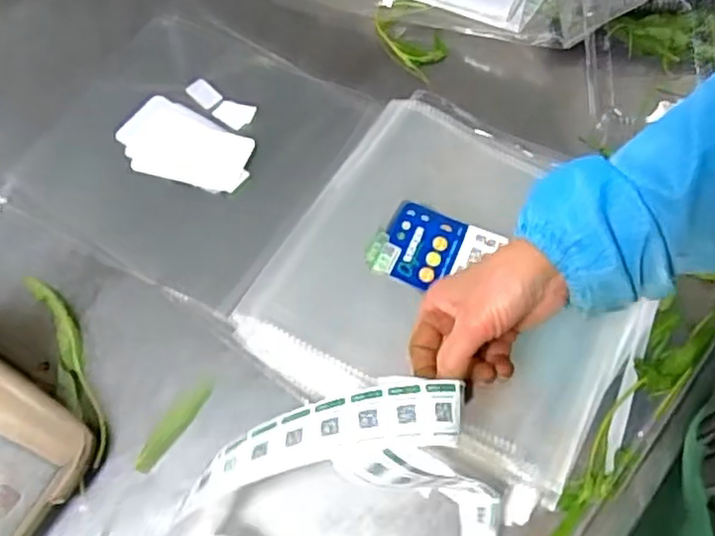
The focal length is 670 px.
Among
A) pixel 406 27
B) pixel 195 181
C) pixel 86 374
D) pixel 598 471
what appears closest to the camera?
pixel 598 471

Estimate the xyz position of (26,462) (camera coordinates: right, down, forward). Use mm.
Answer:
(-224, 132, 532)

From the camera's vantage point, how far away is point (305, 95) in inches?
27.99

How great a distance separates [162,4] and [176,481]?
54.1 centimetres

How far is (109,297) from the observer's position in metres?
0.62

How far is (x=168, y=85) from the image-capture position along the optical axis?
28.90 inches

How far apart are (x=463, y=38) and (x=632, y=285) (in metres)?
0.41

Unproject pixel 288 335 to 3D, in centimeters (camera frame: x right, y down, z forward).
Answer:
(-5.1, 5.2, 56.1)

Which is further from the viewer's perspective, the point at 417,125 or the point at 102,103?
the point at 102,103

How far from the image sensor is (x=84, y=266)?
63.6cm

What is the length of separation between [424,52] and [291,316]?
34.1 cm

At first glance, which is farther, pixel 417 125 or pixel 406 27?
pixel 406 27

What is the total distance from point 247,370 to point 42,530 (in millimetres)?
175

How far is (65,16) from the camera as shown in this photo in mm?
805

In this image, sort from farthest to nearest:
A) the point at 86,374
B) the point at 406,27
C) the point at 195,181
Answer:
1. the point at 406,27
2. the point at 195,181
3. the point at 86,374

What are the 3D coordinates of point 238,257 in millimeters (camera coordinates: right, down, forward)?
(-101, -12, 630)

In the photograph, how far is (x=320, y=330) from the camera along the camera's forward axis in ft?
1.86

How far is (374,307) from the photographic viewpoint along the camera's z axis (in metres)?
0.58

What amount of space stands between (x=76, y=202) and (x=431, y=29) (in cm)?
40.0

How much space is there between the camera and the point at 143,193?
67.1cm

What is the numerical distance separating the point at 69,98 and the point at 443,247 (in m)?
0.43

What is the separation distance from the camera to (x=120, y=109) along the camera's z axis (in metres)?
0.73

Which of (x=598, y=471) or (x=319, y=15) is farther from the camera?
(x=319, y=15)
